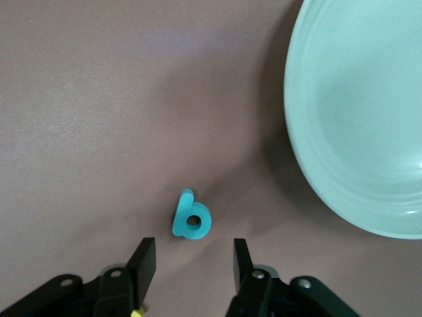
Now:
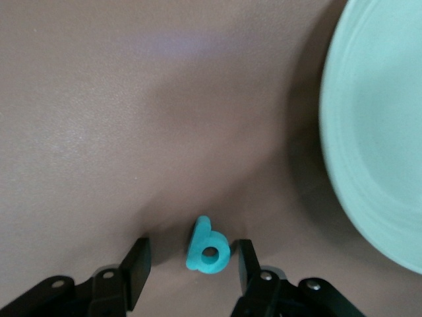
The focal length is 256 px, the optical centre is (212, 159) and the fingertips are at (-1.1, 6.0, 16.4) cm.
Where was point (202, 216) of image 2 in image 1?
[186, 189]
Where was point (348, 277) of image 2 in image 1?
[316, 242]
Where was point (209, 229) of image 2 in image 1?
[192, 200]
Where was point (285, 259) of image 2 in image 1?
[264, 234]
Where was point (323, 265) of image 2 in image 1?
[294, 232]
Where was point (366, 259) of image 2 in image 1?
[329, 224]
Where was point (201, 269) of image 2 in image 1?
[186, 236]
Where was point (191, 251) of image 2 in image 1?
[177, 220]
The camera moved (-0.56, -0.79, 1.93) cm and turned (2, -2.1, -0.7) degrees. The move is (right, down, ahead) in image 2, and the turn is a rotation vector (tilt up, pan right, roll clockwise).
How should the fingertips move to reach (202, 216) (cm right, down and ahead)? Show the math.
Match in image 1: (186, 189)
Lens distortion: small
Corrected for the turn = (186, 189) rotated by (-2, 2.1, 0.7) degrees = (195, 198)
Disparity in y = 198 - 216 = -18 px
Pixels from centre = 198 - 159 = 39 px
Depth = (focal length * move down - pixels from centre * move ahead) / disparity = (256 * (-0.79) - 39 * 1.93) / (-18) = (-202.24 - 75.27) / (-18) = -277.51 / (-18) = 15.4 cm
Right of the camera = (x - centre x) * depth / focal length = (202 - 212) * 15.4 / 256 = -0.6 cm
Down from the camera = (y - centre y) * depth / focal length = (216 - 159) * 15.4 / 256 = 3.4 cm
From the fingertips = (right, down, depth) - fingertips = (-0.6, 3.4, 15.4) - (-1.1, 6.0, 16.4) = (0.5, -2.6, -1.0) cm
Would the fingertips close on that exact spot? no
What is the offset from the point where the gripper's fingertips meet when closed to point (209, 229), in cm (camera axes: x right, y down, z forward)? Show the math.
Match in image 1: (192, 200)
Lens distortion: small
Corrected for the turn = (192, 200) rotated by (-2, 2.1, 0.7) degrees = (201, 209)
Disparity in y = 209 - 229 = -20 px
Pixels from centre = 209 - 159 = 50 px
Depth = (focal length * move down - pixels from centre * move ahead) / disparity = (256 * (-0.79) - 50 * 1.93) / (-20) = (-202.24 - 96.5) / (-20) = -298.74 / (-20) = 14.9 cm
Right of the camera = (x - centre x) * depth / focal length = (209 - 212) * 14.9 / 256 = -0.2 cm
Down from the camera = (y - centre y) * depth / focal length = (229 - 159) * 14.9 / 256 = 4.1 cm
From the fingertips = (right, down, depth) - fingertips = (-0.2, 4.1, 14.9) - (-1.1, 6.0, 16.4) = (0.9, -1.9, -1.5) cm
Would the fingertips close on that exact spot? no
